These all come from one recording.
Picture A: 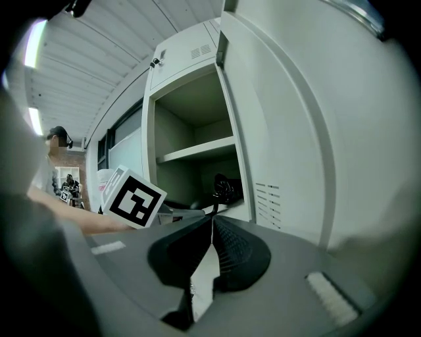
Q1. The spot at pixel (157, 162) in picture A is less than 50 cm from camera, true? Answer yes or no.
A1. yes

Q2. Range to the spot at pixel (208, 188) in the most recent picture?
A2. 62 cm

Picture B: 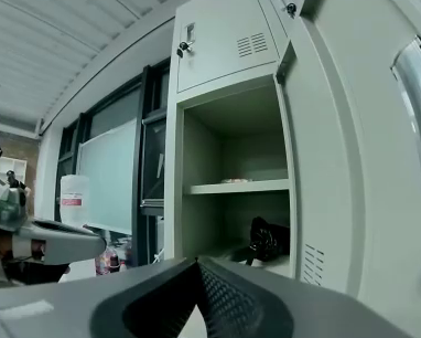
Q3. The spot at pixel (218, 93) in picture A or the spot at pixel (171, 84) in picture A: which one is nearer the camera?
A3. the spot at pixel (171, 84) in picture A

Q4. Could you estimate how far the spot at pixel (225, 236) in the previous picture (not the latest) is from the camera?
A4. 8 cm

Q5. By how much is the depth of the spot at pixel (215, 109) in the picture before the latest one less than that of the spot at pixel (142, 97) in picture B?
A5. 107 cm

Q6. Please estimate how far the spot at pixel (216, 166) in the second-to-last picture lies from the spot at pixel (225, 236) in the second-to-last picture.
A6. 52 cm

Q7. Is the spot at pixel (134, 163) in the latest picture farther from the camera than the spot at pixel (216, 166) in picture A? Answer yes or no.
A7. yes

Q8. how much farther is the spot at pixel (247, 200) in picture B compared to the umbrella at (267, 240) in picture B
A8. 28 cm

